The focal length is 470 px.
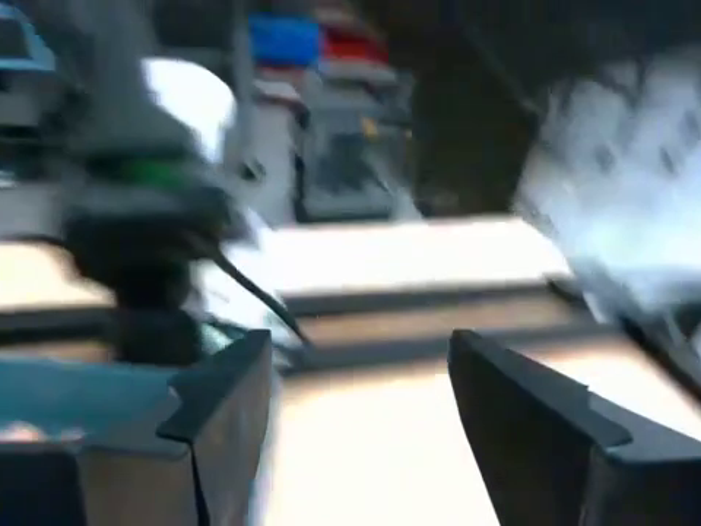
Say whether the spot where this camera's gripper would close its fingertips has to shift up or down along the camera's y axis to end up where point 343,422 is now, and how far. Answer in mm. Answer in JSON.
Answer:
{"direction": "down", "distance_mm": 80}

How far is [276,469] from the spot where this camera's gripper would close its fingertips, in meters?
0.184

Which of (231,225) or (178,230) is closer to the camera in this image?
(178,230)

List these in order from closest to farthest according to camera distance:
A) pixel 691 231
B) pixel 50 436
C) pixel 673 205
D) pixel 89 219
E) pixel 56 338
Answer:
1. pixel 89 219
2. pixel 50 436
3. pixel 56 338
4. pixel 691 231
5. pixel 673 205

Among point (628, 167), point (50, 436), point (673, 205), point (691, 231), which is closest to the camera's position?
point (50, 436)

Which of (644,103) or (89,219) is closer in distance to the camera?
(89,219)

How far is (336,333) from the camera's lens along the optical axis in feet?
1.107

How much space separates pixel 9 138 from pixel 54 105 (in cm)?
25.8

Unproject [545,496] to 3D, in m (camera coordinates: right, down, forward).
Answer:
(0.029, 0.034, 0.071)

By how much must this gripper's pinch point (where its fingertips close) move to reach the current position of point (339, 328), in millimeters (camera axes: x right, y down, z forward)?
(-12, 28, 233)

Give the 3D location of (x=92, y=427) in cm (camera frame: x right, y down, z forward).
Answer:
(-14.2, 9.0, 24.8)

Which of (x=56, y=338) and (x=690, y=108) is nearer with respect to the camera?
(x=56, y=338)

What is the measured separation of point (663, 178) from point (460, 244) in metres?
3.268

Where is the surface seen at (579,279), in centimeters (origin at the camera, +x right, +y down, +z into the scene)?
(19.5, 1.5, 41.6)

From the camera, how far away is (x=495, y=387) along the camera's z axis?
8.5 cm

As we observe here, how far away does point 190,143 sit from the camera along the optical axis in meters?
0.232

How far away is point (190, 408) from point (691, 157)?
13.765 feet

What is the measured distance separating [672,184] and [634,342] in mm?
3235

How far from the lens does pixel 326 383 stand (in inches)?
12.43

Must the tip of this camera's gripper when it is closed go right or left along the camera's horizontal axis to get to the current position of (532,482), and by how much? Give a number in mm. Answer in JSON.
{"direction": "right", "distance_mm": 25}

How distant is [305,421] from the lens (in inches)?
11.34

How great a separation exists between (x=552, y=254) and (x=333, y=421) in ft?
0.947

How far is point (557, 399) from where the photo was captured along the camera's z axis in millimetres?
72

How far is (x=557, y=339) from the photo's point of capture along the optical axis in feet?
1.251

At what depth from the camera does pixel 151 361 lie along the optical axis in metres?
0.262

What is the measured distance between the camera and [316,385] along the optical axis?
0.313 meters

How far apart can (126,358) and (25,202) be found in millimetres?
2116
